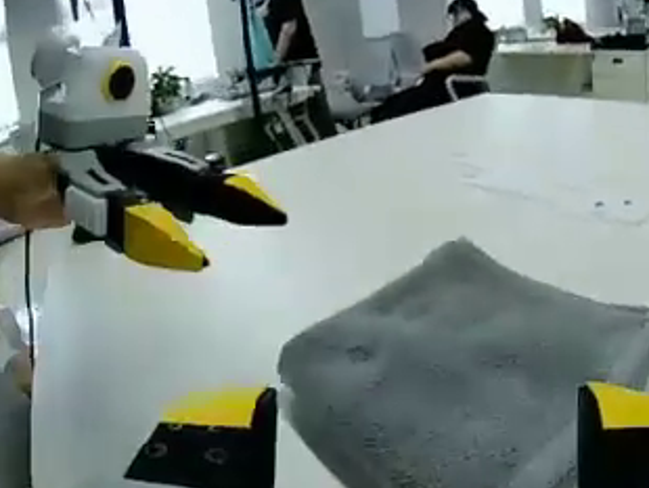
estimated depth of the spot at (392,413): 21 centimetres.
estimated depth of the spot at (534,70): 276 centimetres.
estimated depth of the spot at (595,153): 57 centimetres.
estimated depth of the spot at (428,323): 26 centimetres.
